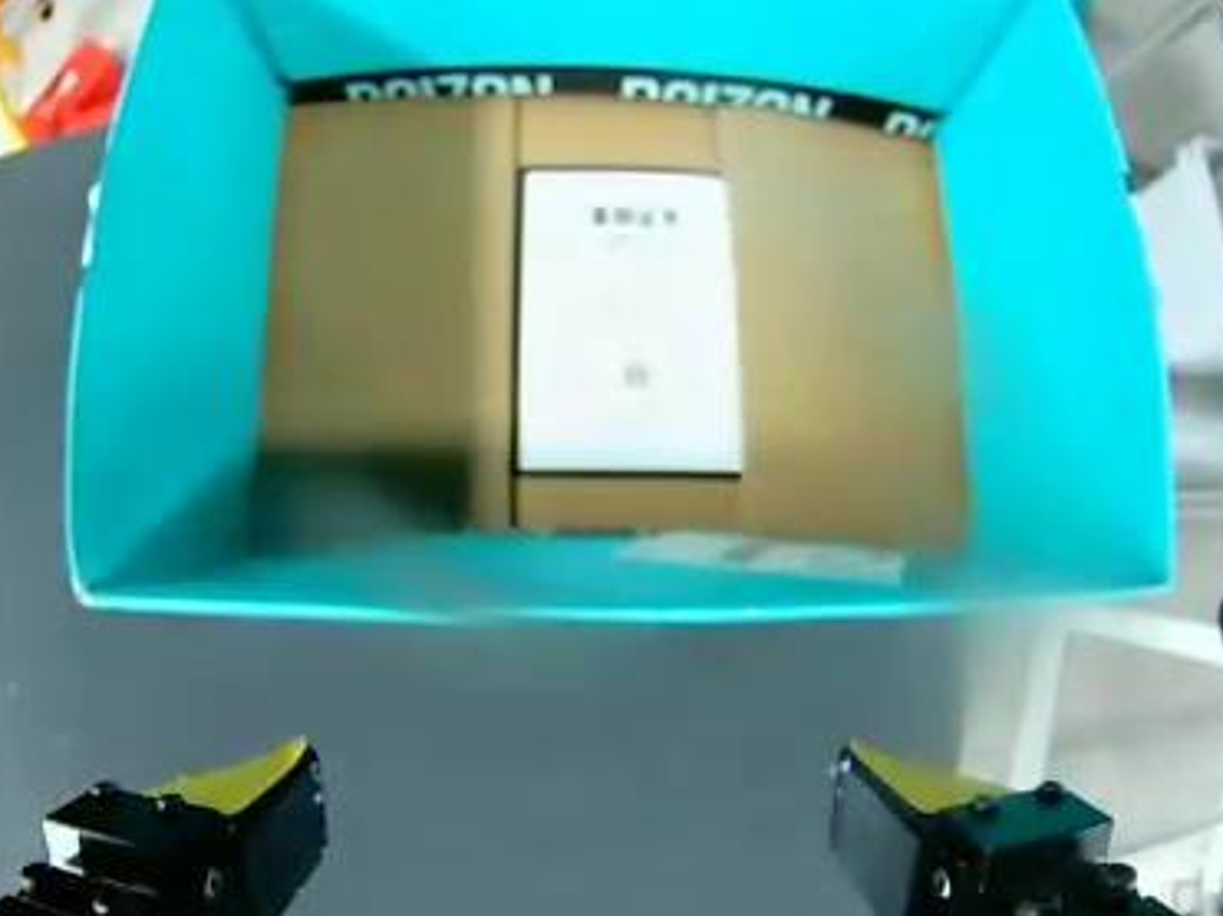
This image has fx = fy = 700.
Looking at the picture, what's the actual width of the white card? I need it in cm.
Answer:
Close to 11cm.
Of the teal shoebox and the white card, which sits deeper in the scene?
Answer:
The white card is further.
